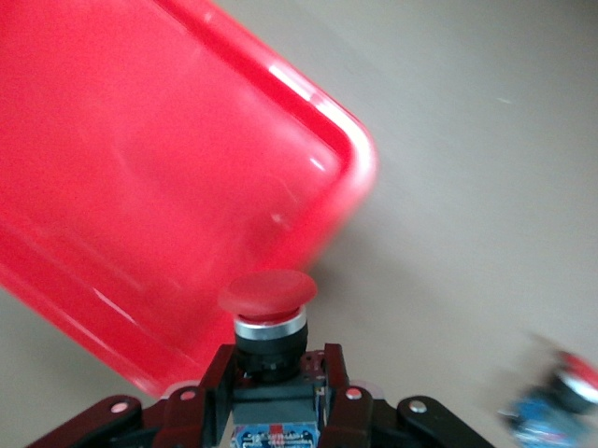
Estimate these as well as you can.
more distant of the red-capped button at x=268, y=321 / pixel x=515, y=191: Pixel x=515, y=191
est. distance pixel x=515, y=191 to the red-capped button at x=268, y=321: 0.23 m
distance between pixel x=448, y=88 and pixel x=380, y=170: 0.08 m
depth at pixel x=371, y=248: 0.28 m
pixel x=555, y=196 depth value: 0.27 m
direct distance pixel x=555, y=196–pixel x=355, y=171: 0.15 m
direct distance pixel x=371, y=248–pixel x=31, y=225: 0.28 m
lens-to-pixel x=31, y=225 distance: 0.30 m
